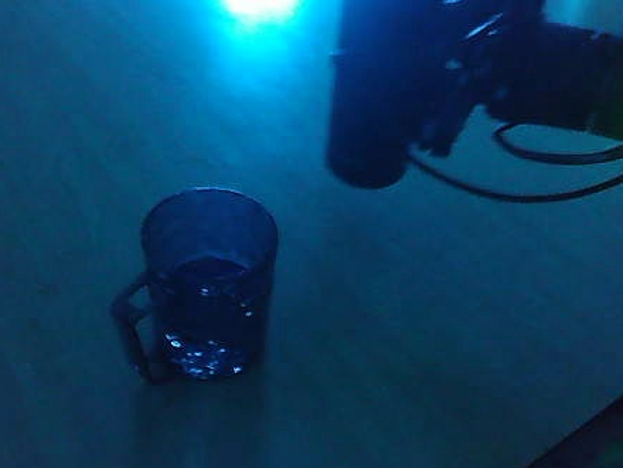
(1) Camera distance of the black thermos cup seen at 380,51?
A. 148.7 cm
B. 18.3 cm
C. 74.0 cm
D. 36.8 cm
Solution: D.
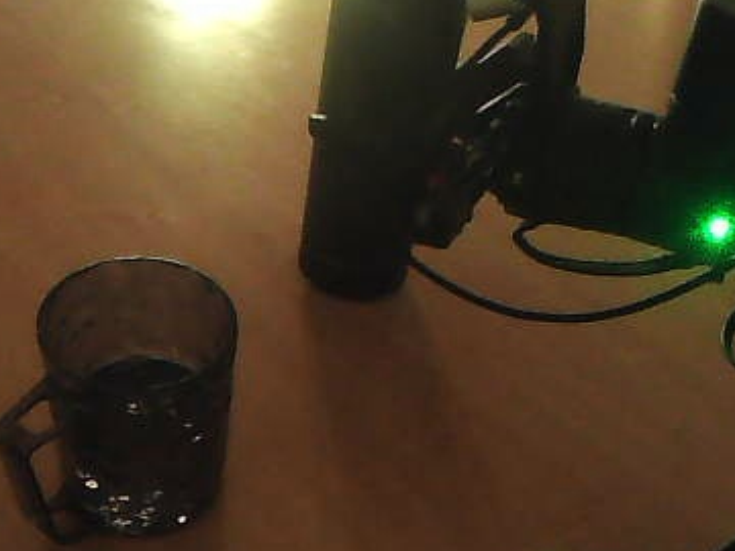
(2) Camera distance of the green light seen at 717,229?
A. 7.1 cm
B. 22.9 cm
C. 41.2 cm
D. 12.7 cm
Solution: C.
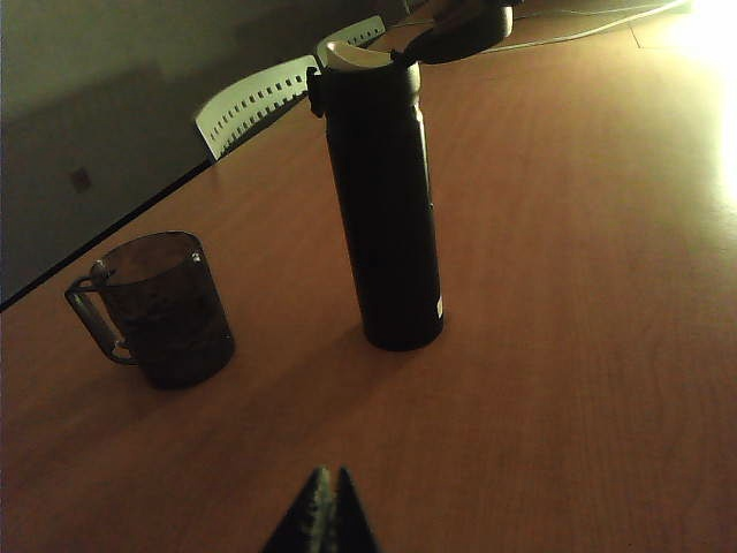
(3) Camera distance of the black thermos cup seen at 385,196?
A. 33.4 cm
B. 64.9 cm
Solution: A.
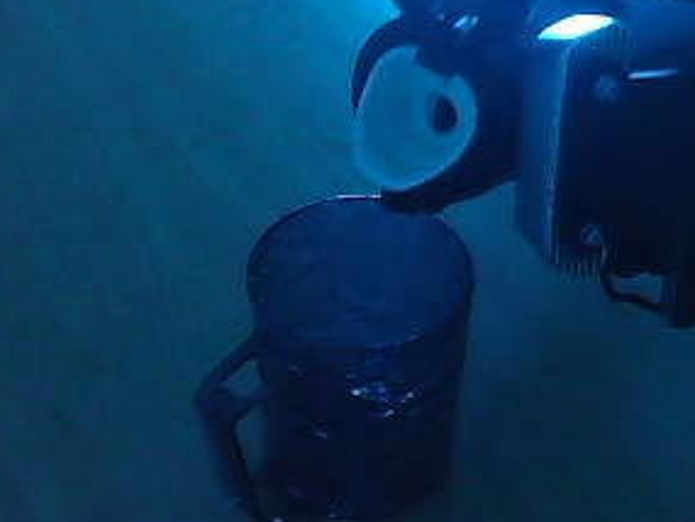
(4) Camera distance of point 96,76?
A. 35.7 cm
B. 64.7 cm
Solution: B.
